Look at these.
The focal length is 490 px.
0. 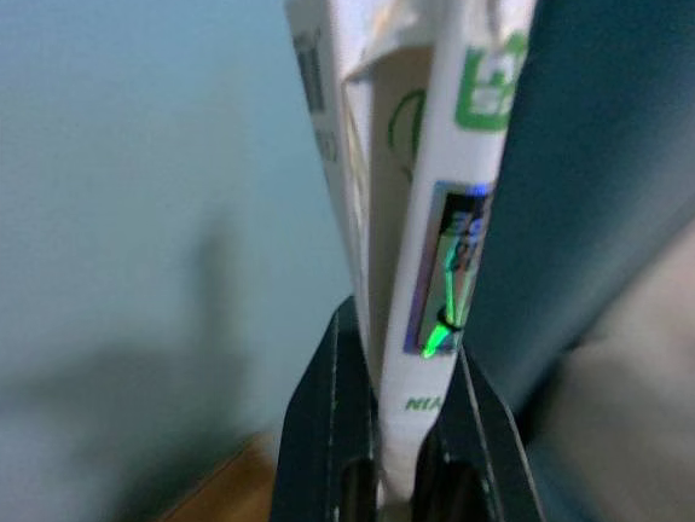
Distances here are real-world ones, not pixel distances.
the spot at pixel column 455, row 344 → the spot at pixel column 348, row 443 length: 0.8 inches.
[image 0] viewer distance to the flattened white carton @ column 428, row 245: 2.3 inches.
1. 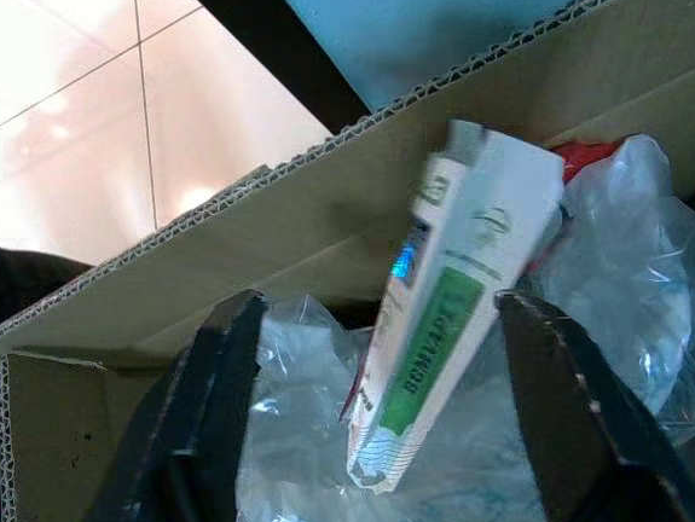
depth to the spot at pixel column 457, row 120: 5.9 inches.
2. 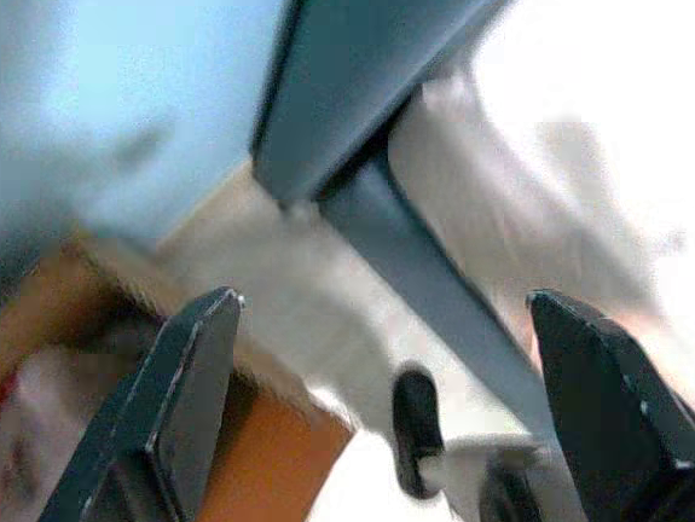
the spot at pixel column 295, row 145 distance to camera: 20.8 inches.
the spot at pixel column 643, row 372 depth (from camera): 3.0 inches.
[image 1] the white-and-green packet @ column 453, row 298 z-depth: 6.1 inches.
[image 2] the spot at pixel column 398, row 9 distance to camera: 11.8 inches.
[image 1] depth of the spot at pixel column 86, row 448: 8.3 inches.
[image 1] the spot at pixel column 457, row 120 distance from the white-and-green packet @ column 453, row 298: 2.2 inches.
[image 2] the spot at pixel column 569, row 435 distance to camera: 3.6 inches.
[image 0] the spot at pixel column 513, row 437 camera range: 2.7 inches.
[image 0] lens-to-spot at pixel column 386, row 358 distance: 2.5 inches.
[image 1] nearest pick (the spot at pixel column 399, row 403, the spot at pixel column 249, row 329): The spot at pixel column 249, row 329.
